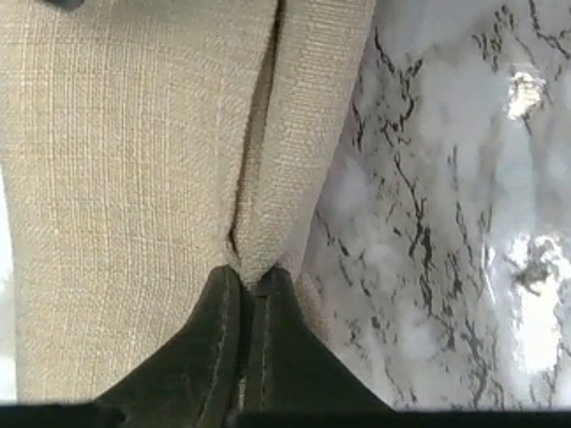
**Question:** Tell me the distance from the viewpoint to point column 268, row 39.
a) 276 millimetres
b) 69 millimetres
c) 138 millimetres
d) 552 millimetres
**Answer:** c

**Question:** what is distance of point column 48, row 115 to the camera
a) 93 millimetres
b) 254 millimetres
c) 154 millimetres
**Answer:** c

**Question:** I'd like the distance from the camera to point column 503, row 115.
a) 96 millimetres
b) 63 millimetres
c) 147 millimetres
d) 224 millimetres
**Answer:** c

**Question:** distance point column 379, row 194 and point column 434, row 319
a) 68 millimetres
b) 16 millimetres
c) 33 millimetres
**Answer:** c

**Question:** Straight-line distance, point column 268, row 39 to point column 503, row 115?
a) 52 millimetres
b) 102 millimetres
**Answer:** a

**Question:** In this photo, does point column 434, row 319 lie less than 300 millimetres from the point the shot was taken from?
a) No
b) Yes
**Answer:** b

